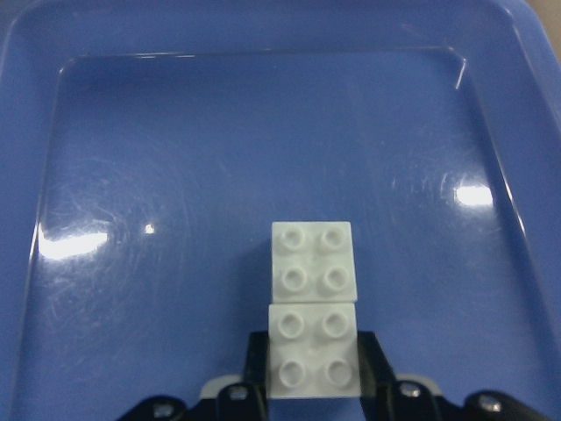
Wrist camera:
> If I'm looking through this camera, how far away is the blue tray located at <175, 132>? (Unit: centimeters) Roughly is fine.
Around 20 centimeters.
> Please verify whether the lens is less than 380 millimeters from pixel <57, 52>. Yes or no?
Yes.
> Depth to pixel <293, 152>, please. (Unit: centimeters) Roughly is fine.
Around 20 centimeters.
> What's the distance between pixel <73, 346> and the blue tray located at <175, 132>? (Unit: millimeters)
Around 104 millimeters.
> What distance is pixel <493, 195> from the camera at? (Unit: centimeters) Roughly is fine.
Around 20 centimeters.
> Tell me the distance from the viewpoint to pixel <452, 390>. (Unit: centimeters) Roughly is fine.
Around 16 centimeters.
